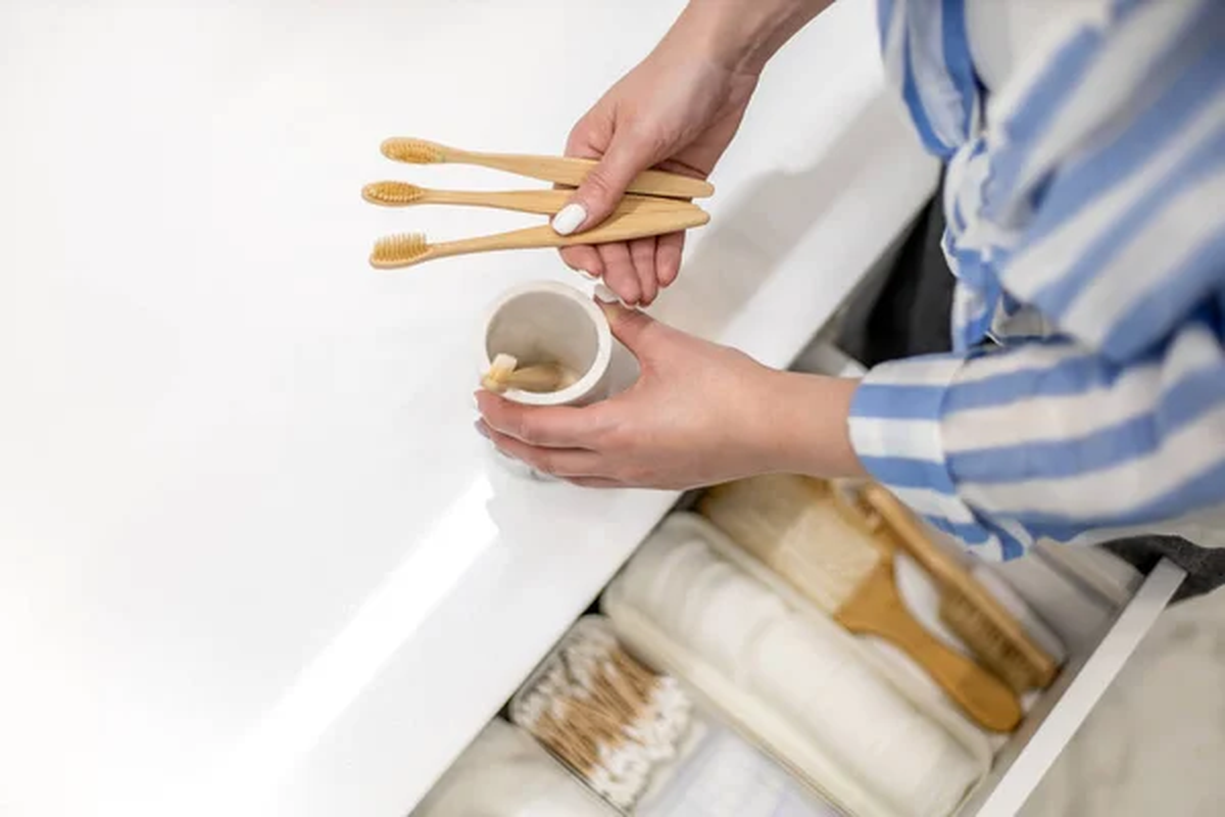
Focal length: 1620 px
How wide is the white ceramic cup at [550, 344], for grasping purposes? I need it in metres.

Roughly 0.072m.

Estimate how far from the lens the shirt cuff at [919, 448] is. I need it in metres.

Maybe 0.743m.

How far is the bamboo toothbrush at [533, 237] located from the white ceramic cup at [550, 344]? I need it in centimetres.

Around 6.0cm.

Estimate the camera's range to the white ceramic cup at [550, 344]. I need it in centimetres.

89.8cm.

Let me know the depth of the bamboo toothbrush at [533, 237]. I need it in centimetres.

The bamboo toothbrush at [533, 237] sits about 87.9cm away.

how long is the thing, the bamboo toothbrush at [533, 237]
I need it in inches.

around 7.3in

